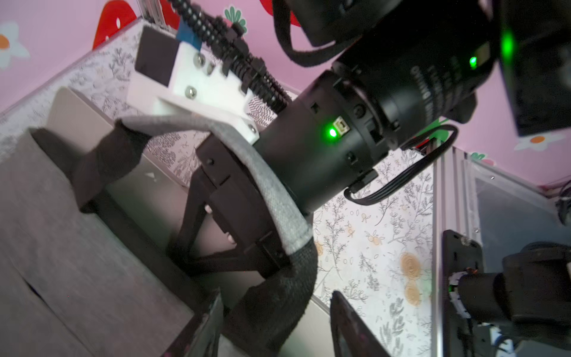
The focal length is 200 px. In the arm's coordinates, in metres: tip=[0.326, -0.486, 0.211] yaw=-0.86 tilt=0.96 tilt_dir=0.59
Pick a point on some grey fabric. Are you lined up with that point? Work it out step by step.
Grey fabric: pixel (294, 229)
Going straight down, the gripper lands at: (255, 293)
Error right in the picture ≈ 0.002 m
Error up in the picture ≈ 0.024 m
Picture right, in the arm's axes = (cos(yaw), sin(yaw)) = (cos(-0.86), sin(-0.86)) = (0.652, -0.758)
Picture up, in the arm's axes = (-sin(yaw), cos(yaw)) = (0.758, 0.652)
Move = error right * picture right + error up * picture up = 0.002 * (0.652, -0.758) + 0.024 * (0.758, 0.652) = (0.019, 0.014) m
New position = tip + move = (0.326, -0.486) + (0.019, 0.014) = (0.345, -0.472) m
Length of the move = sqrt(0.019^2 + 0.014^2) = 0.024 m
Lined up (within 0.02 m)? 0.024 >= 0.02, so no
